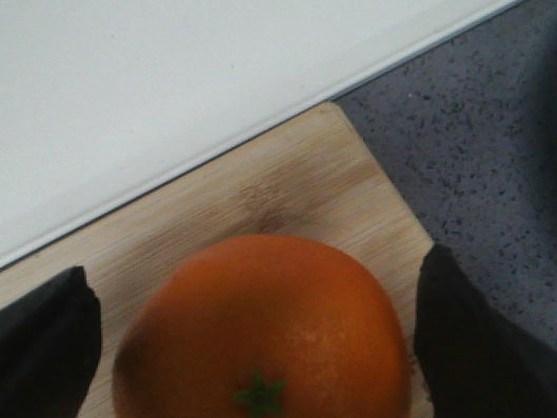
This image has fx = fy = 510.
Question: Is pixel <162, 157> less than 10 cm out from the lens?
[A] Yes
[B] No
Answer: [B] No

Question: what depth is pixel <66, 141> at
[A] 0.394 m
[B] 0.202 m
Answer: [B] 0.202 m

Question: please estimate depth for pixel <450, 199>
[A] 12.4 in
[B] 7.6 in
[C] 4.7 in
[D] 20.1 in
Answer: [B] 7.6 in

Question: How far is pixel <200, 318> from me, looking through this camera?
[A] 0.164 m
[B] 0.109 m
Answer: [B] 0.109 m

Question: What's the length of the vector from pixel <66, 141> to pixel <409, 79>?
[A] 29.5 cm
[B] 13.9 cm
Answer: [B] 13.9 cm

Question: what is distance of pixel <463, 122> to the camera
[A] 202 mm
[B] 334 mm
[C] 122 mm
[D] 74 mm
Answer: [A] 202 mm

